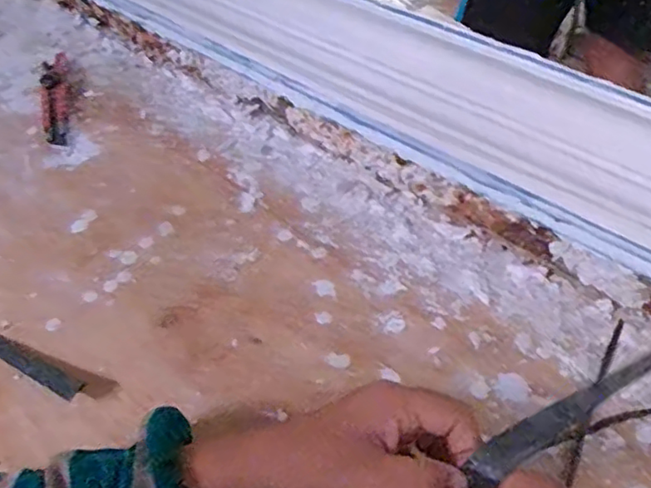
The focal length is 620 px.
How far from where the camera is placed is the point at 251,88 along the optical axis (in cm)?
62.0

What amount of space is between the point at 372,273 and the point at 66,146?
0.335 m

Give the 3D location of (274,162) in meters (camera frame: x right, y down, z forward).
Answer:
(-0.049, -0.079, 0.594)

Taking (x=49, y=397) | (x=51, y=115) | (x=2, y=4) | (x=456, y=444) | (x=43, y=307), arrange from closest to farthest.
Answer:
(x=456, y=444) → (x=49, y=397) → (x=43, y=307) → (x=51, y=115) → (x=2, y=4)

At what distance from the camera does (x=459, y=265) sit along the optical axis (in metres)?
0.506

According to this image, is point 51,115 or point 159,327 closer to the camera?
point 159,327

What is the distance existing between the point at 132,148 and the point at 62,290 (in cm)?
17.9

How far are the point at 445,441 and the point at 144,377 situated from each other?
226 mm

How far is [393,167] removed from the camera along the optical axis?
1.816 feet

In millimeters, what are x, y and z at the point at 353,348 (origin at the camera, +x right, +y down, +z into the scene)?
(21, 77, 462)

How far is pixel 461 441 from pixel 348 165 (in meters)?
0.321

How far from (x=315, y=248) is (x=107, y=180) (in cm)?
21.8

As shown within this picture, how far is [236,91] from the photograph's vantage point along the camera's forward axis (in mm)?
638

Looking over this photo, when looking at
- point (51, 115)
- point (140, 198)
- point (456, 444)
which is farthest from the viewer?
point (51, 115)

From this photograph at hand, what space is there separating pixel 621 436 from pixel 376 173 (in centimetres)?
28.7

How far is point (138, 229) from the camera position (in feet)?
1.758

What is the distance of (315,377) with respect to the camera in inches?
17.60

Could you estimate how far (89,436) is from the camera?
41.3 cm

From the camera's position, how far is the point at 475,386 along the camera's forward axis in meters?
0.437

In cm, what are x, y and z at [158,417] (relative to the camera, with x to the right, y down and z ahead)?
(-9.6, 10.0, 36.1)

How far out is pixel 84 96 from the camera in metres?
0.666

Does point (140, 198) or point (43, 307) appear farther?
point (140, 198)
